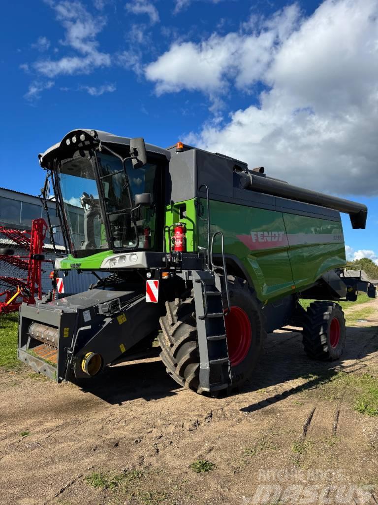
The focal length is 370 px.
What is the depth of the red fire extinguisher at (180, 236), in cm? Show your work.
Opposite edges: (179, 223), (179, 252)
Physical size ~ 38.9 cm
Apparent size = 252 - 223 = 29 px
Depth = focal length * physical size / apparent size = 370 * 38.9 / 29 = 496.3 cm
